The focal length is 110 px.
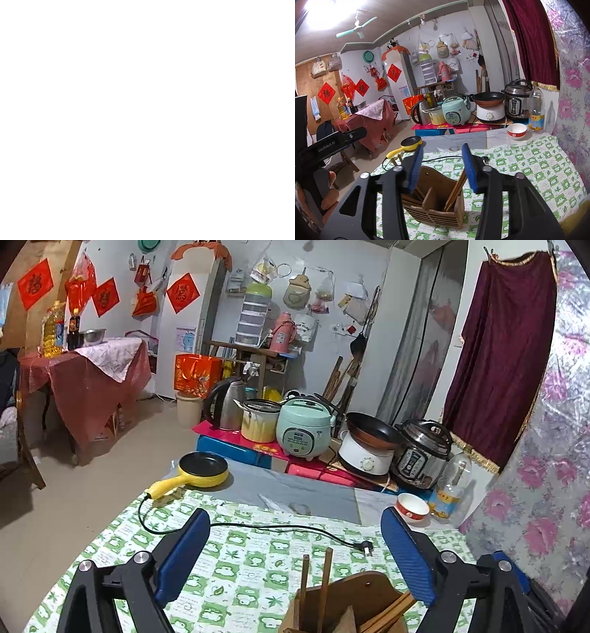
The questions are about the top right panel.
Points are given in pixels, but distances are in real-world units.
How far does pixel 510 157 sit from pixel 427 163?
0.395m

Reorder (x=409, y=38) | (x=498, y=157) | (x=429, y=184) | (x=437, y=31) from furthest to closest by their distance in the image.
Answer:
1. (x=409, y=38)
2. (x=437, y=31)
3. (x=498, y=157)
4. (x=429, y=184)

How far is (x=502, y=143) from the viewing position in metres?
0.522

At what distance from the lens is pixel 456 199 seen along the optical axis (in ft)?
0.607

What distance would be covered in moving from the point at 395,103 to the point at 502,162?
284.9 cm

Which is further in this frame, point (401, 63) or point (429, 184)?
point (401, 63)

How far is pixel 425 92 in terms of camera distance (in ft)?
7.834

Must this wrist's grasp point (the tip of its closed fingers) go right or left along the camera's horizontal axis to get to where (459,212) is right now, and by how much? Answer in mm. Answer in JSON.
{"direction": "right", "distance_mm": 34}

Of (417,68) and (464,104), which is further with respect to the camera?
(417,68)

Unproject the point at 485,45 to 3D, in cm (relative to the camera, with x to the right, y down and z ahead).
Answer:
(78.4, -133.4, 165.5)

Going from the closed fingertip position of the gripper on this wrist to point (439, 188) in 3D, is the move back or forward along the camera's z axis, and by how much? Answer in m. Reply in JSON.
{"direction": "forward", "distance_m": 0.096}

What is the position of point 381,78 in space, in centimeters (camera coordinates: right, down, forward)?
(-160.3, -103.6, 254.7)

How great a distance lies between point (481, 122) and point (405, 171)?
2.643 feet

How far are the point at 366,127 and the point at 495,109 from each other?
1623mm

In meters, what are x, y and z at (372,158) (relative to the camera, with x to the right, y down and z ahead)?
(-1.137, 0.659, 1.497)

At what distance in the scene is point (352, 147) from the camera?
1635 millimetres

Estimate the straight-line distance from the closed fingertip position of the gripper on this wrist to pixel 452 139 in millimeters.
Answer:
622

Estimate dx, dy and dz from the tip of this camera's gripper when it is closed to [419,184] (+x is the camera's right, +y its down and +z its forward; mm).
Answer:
(-58, 123, 108)

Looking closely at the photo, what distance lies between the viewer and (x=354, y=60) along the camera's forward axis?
183.0cm

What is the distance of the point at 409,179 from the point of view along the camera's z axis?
6.8cm

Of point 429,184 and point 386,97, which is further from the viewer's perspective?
point 386,97

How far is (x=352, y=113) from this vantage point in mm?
1247

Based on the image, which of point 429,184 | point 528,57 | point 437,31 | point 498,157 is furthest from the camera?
point 437,31

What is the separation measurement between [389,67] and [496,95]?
2356mm

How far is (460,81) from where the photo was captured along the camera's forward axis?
228.7 cm

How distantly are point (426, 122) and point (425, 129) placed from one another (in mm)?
99

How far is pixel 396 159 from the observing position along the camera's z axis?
0.601 metres
